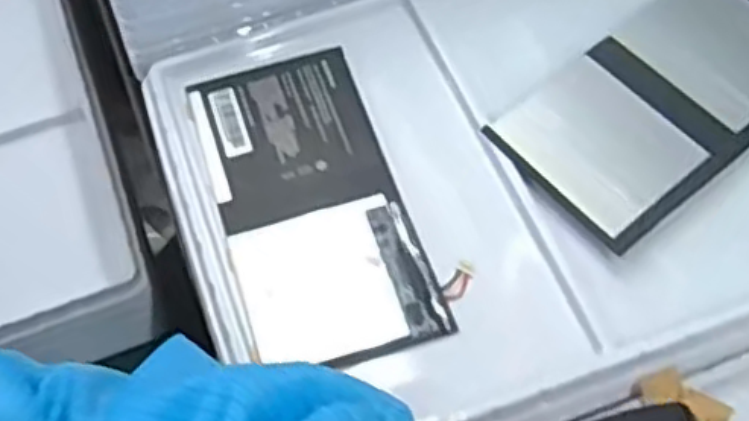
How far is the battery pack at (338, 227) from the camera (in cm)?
46.3
